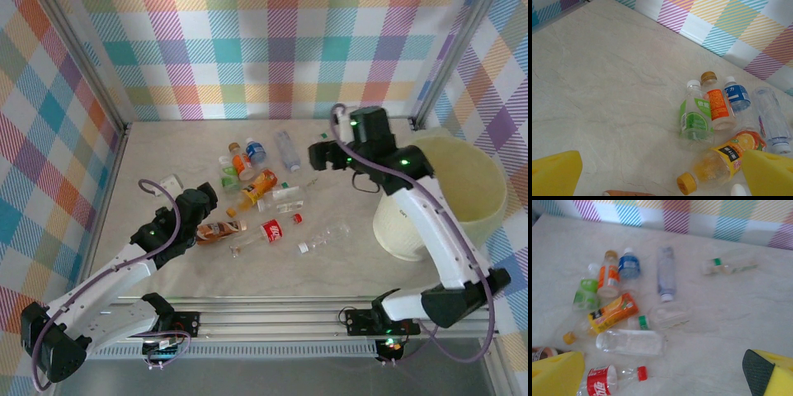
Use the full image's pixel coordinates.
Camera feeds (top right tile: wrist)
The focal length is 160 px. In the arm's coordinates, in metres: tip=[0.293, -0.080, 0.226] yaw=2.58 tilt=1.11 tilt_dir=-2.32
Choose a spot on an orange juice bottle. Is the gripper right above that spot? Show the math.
Orange juice bottle: at (723, 161)
Going straight down, the gripper lands at: (614, 193)
Error right in the image ≈ 0.169 m
Error up in the image ≈ 0.045 m
Image right, in the arm's axes = (cos(yaw), sin(yaw)) = (cos(2.58), sin(2.58)) = (-0.846, 0.533)
Image up, in the arm's axes = (-sin(yaw), cos(yaw)) = (-0.533, -0.846)
Move = error right × image right + error up × image up = 0.169 × (-0.846, 0.533) + 0.045 × (-0.533, -0.846) = (-0.167, 0.052) m
Target = tip + move = (0.293, -0.080) + (-0.167, 0.052) = (0.126, -0.028) m
Distance to move = √((-0.167)² + 0.052²) = 0.175 m
Lined up (within 0.02 m)? 0.175 ≥ 0.02, so no
